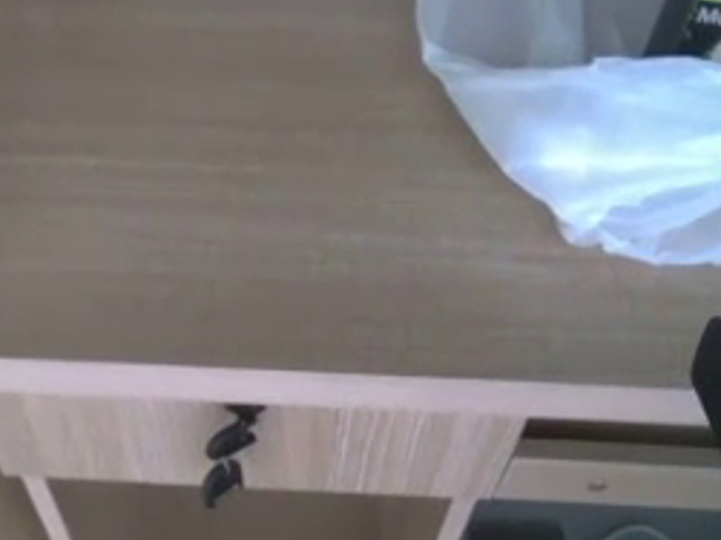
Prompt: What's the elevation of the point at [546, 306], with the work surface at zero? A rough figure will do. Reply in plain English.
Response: Relative to the work surface, the height of the point at [546, 306] is 0cm.

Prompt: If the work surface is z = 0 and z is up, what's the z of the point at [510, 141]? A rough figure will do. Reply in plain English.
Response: Relative to the work surface, the height of the point at [510, 141] is 4cm.

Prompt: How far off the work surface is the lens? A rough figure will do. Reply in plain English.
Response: The lens's height over the work surface is 36cm.

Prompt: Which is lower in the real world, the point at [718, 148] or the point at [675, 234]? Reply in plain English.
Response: Of the point at [718, 148] and the point at [675, 234], the point at [675, 234] is lower.

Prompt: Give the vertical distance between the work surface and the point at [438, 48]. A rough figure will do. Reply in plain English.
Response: The point at [438, 48] is 3cm above the work surface.

